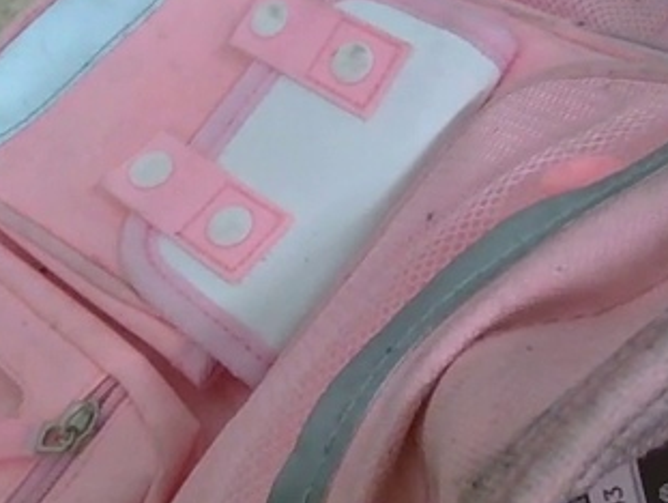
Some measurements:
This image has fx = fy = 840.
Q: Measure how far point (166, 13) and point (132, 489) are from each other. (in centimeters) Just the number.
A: 14.4
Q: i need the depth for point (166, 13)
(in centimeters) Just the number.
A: 27.0
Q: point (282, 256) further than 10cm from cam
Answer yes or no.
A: Yes.
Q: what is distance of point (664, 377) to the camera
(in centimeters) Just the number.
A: 7.5
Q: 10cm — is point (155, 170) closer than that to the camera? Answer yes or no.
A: No.
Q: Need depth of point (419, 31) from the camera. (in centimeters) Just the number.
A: 23.5
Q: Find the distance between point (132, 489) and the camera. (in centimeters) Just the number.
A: 20.9
